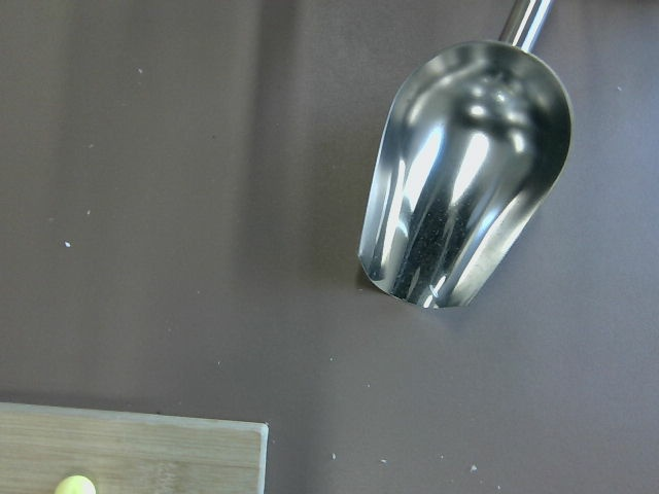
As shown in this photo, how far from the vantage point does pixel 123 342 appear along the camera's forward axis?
0.961 ft

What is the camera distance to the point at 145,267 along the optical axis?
297 millimetres

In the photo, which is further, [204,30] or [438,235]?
[204,30]

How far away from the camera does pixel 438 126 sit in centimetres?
27.3

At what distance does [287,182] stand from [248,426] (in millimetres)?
148

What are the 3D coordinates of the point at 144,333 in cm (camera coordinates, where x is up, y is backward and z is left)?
(-5.5, -29.3, 11.5)

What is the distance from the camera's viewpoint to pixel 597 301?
0.289 meters

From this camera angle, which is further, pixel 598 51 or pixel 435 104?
pixel 598 51

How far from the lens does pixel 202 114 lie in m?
0.305

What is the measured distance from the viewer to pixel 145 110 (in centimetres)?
30.6

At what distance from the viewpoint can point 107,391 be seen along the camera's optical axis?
290 mm

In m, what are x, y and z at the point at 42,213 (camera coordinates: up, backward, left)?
(0.020, -0.301, 0.183)

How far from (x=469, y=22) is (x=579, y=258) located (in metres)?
0.166

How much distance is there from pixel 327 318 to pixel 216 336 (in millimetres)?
69

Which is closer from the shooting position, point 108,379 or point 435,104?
point 435,104

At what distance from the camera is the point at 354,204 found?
298 mm

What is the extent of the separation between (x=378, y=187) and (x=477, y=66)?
0.282 feet

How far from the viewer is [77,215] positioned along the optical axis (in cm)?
30.1

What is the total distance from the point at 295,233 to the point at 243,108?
8.7 cm

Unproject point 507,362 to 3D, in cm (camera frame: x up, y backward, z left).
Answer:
(-7.1, -28.7, -10.6)

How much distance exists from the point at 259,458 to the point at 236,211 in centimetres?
14.7
